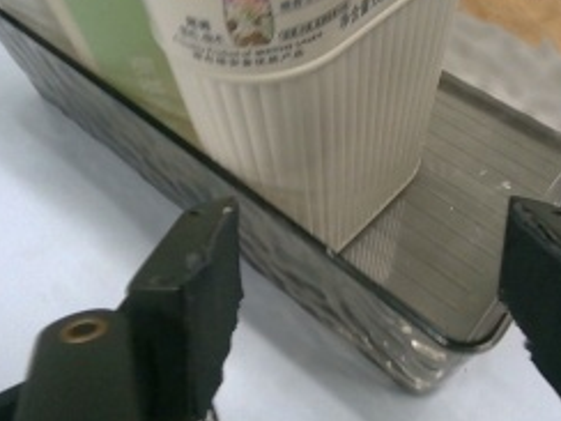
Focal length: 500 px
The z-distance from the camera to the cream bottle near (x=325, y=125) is 5.4 inches.
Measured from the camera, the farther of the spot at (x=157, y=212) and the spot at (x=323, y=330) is the spot at (x=157, y=212).
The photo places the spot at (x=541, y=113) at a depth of 9.3 inches.
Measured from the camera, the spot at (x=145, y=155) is 8.3 inches away.
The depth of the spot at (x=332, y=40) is 4.5 inches.
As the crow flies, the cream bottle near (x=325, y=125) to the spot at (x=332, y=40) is 1.1 inches.
